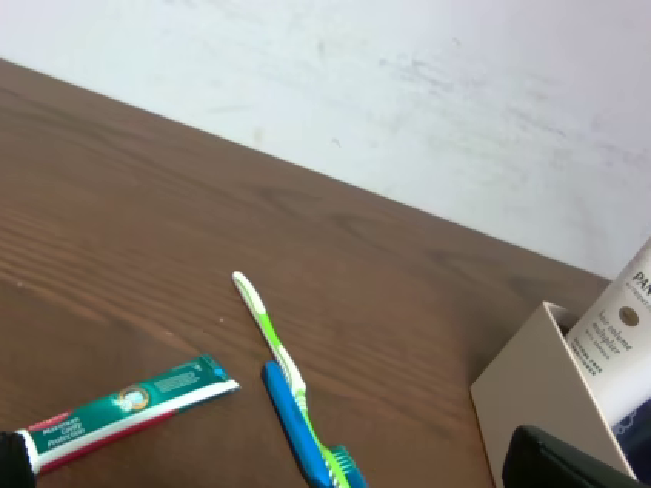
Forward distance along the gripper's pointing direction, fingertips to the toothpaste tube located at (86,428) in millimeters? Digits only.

111

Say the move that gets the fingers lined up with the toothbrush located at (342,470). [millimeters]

47 to the right, 143 down

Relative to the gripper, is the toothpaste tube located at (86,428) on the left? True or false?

True

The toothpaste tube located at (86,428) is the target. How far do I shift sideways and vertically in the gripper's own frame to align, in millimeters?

81 to the left, 97 down

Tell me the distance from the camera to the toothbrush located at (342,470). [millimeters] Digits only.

274

